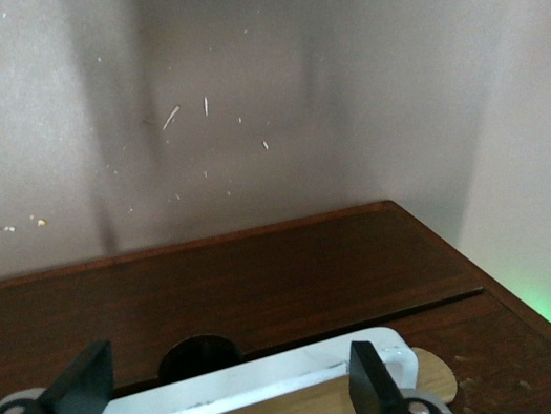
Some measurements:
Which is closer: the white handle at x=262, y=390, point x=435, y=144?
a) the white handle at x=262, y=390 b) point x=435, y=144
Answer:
a)
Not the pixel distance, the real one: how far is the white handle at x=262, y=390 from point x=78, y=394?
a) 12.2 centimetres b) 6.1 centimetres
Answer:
b)
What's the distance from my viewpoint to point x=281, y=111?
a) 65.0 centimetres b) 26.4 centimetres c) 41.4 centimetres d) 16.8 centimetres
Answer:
b)
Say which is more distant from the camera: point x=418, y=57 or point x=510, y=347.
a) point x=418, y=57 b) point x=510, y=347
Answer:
a)
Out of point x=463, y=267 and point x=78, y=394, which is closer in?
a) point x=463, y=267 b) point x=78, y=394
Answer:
b)
